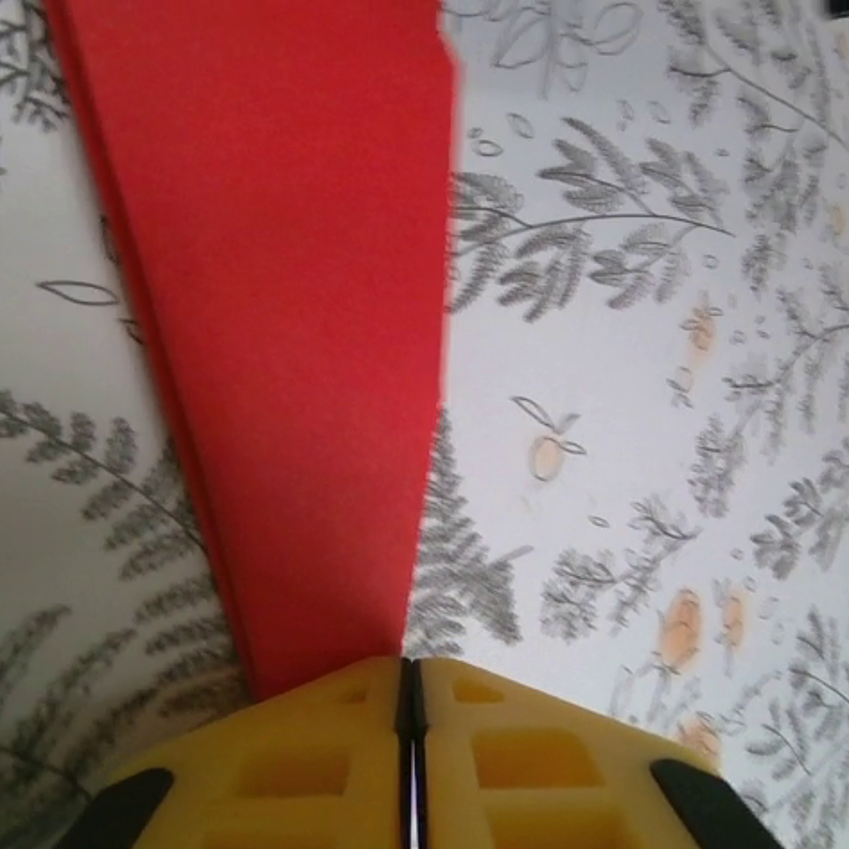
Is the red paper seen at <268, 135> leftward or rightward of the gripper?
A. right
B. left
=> B
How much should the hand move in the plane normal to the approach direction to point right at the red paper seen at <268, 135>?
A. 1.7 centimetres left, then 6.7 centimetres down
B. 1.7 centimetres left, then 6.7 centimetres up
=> B
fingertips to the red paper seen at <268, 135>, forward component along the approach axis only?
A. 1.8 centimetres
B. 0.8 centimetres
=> A
